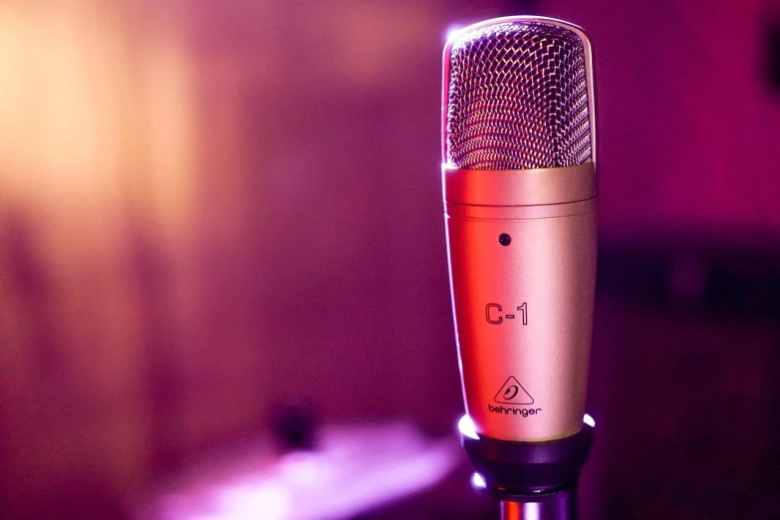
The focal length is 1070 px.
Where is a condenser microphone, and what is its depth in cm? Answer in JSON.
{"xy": [522, 243], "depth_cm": 37.0}
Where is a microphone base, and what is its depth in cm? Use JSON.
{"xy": [529, 464], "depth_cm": 38.3}
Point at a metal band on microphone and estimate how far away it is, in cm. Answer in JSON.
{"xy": [518, 186], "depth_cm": 36.9}
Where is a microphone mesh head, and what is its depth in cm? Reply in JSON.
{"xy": [517, 98], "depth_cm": 37.4}
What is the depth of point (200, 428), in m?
0.51
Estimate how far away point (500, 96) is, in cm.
37.6
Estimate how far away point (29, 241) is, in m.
0.45
